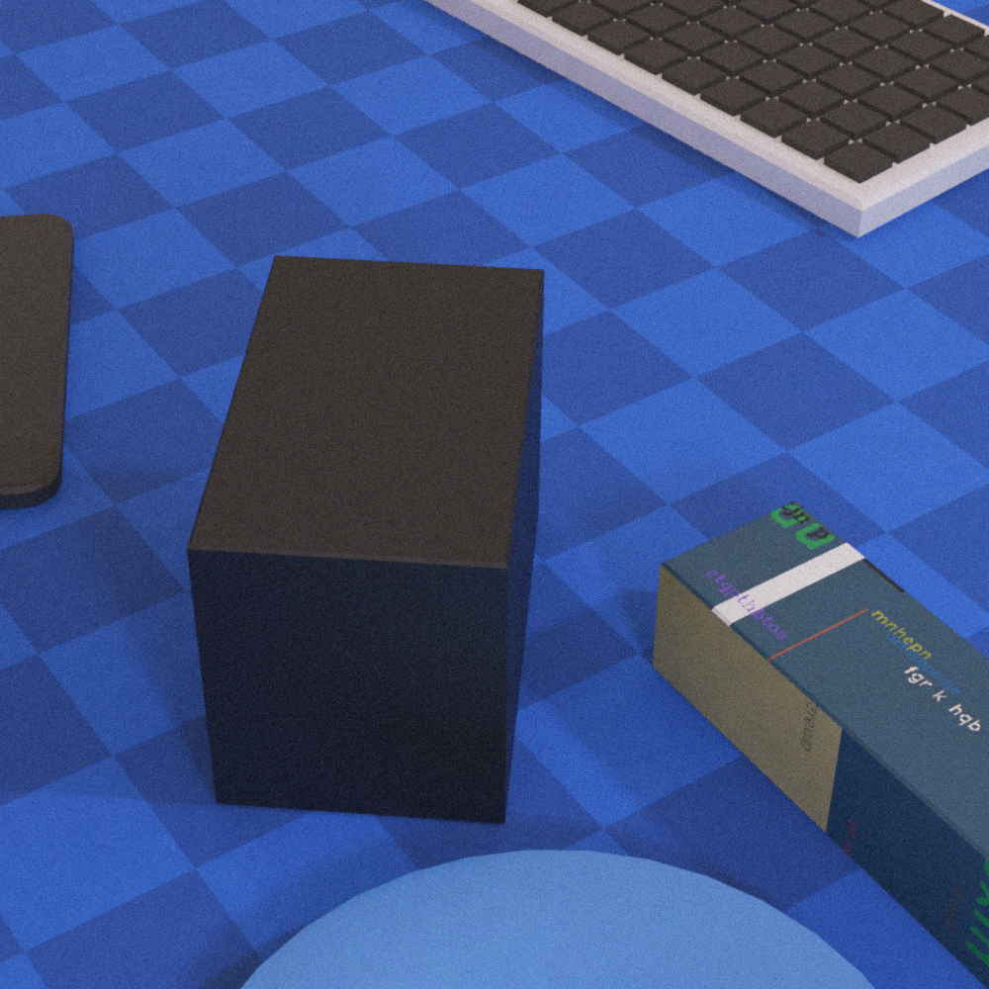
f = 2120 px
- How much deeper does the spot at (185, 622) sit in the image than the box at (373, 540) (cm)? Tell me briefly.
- Around 9.9 cm, I think.
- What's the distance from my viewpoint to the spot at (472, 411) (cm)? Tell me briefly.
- Maybe 48.5 cm.
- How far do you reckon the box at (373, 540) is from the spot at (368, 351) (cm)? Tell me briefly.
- About 6.8 cm.
